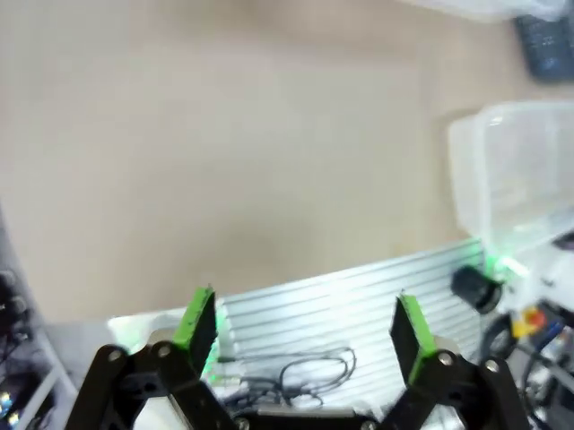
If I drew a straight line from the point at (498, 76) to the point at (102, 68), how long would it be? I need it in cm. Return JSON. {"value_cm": 59.7}
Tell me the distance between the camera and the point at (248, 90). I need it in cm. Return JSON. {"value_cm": 38.4}
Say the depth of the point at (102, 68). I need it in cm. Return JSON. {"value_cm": 35.0}
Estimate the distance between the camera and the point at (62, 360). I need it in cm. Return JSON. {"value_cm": 138.7}
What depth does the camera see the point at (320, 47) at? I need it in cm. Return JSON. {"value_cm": 38.1}
